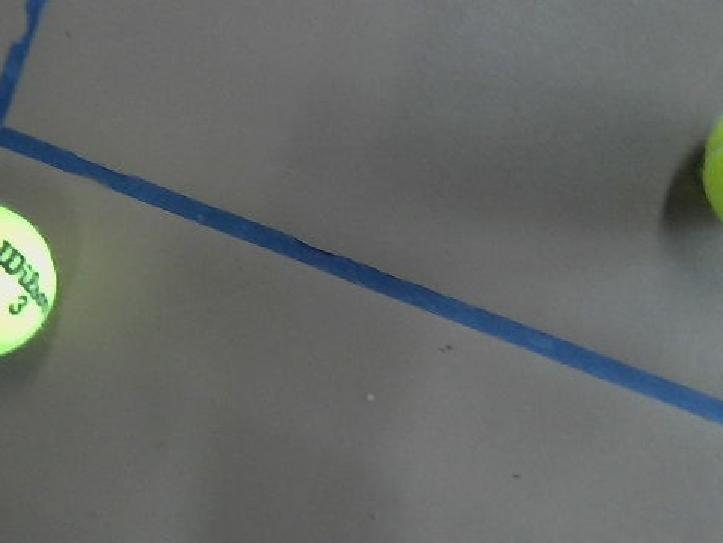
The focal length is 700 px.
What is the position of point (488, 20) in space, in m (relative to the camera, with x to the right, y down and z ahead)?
(0.058, -0.115, 0.325)

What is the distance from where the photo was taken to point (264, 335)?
0.328 metres

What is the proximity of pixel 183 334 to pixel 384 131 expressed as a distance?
0.442ft

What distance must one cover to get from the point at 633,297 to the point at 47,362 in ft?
0.908

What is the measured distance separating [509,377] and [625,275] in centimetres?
7.0

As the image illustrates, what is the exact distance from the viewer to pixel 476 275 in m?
0.323

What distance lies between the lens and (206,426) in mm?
328

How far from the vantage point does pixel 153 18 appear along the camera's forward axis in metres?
0.333

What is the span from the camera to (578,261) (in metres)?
0.321

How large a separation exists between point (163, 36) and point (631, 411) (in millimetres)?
279

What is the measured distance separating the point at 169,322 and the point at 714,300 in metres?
0.249

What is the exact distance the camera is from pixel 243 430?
327 mm

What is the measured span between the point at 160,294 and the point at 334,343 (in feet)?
0.284

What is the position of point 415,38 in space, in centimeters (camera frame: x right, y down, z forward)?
(2.5, -10.8, 32.6)

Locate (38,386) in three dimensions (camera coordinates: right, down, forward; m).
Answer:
(-0.157, 0.056, 0.333)

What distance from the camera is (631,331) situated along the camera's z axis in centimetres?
32.0

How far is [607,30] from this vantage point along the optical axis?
0.322 m

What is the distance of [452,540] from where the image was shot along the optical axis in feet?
1.057
